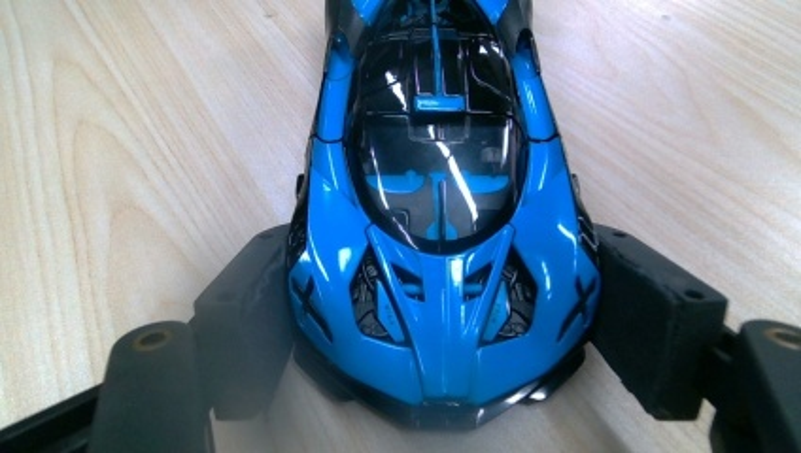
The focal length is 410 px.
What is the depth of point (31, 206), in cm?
12.4
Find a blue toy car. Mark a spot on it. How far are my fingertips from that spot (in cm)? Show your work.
Where the fingertips would meet: at (432, 249), depth ≈ 11.2 cm
Blue toy car: at (443, 248), depth ≈ 8.8 cm
Forward = object depth - fingertip depth = 8.8 - 11.2 = -2.4 cm
Right of the fingertips ≈ 0.0 cm
Down from the fingertips ≈ -0.2 cm
Distance = sqrt(forward^2 + right^2 + down^2) = sqrt((-2.4)^2 + 0.0^2 + (-0.2)^2) = 2.4 cm
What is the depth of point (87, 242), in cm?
11.7
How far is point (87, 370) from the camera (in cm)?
9.8
